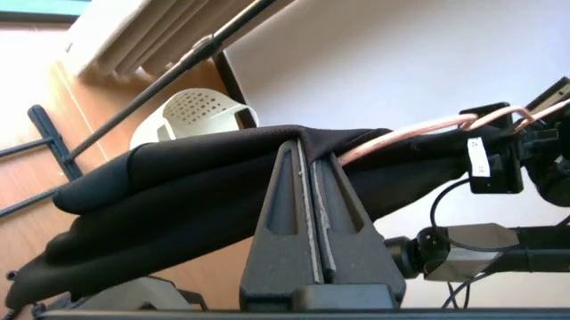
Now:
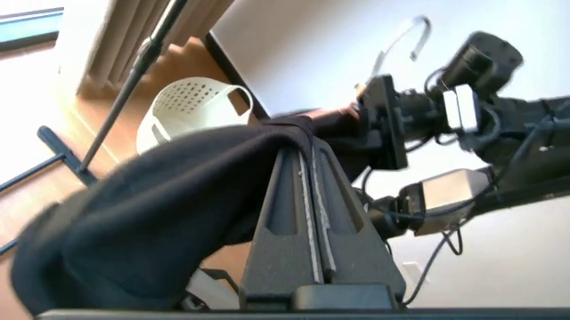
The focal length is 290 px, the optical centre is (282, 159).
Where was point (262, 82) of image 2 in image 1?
[265, 108]
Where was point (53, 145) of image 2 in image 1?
[44, 127]
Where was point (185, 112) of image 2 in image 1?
[186, 122]
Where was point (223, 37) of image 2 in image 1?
[236, 58]
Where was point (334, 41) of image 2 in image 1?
[344, 83]
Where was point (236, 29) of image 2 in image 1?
[250, 53]
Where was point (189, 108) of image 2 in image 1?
[191, 118]
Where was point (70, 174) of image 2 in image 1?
[54, 162]
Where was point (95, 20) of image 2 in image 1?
[130, 12]
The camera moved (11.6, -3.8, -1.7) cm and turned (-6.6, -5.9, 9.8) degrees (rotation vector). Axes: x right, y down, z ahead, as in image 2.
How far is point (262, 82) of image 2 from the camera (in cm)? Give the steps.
In image 1: (265, 108)
Lens distortion: small
With the camera's turn undone = (265, 108) rotated by (6.6, 5.9, -9.8) degrees = (283, 74)
Shift in x = 283 - 262 = 21 px
Pixels from centre = 283 - 282 = 1 px
Depth = (focal length × move right - pixels from centre × move ahead) / shift = (290 × 11.6 - 1 × (-1.7)) / 21 = (3364 - (-1.7)) / 21 = 3365.7 / 21 = 160.3 cm
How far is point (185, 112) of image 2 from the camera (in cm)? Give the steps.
In image 1: (186, 122)
Lens distortion: small
With the camera's turn undone = (186, 122) rotated by (6.6, 5.9, -9.8) degrees = (209, 103)
Shift in x = 209 - 185 = 24 px
Pixels from centre = 209 - 282 = -73 px
Depth = (focal length × move right - pixels from centre × move ahead) / shift = (290 × 11.6 - (-73) × (-1.7)) / 24 = (3364 - 124.1) / 24 = 3239.9 / 24 = 135.0 cm
